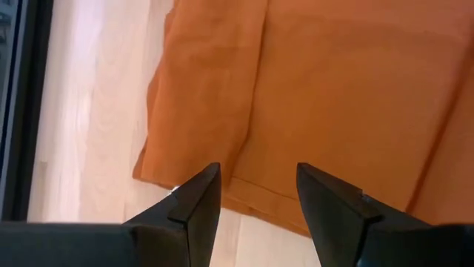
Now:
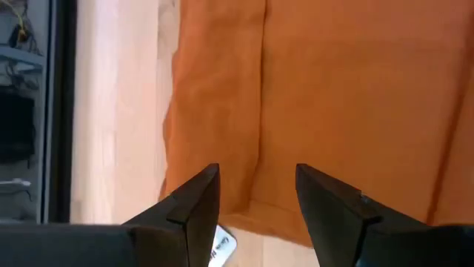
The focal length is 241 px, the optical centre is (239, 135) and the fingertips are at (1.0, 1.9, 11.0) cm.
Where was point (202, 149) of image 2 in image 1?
[189, 117]
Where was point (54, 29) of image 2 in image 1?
out of view
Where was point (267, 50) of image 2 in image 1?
[270, 19]
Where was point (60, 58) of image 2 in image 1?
[34, 6]
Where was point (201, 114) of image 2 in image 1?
[191, 79]
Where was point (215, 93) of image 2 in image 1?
[210, 59]
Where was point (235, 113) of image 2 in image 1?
[229, 83]
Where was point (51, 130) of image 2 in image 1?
[17, 85]
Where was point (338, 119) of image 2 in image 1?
[334, 102]
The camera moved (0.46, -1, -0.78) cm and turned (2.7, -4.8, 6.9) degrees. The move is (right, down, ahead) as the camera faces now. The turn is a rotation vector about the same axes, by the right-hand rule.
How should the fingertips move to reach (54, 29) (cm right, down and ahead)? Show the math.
In image 1: out of view, so can't triangulate
Depth: about 23.6 cm
Right of the camera: about -18.4 cm
Down from the camera: about -10.6 cm
Offset = (right, down, depth) - fingertips = (-18.4, -10.6, 23.6) - (1.0, 1.9, 11.0) = (-19.4, -12.5, 12.6) cm
Between the fingers? no
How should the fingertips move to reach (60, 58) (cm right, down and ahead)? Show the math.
In image 1: (34, 6)
Lens distortion: small
Corrected for the turn = (34, 6) rotated by (-2.7, 4.8, -6.9) degrees = (58, 50)
Parallax in y = 50 - 58 = -8 px, too small to triangulate
Depth: about 23.8 cm
Right of the camera: about -17.9 cm
Down from the camera: about -7.7 cm
Offset = (right, down, depth) - fingertips = (-17.9, -7.7, 23.8) - (1.0, 1.9, 11.0) = (-18.9, -9.6, 12.8) cm
Between the fingers? no
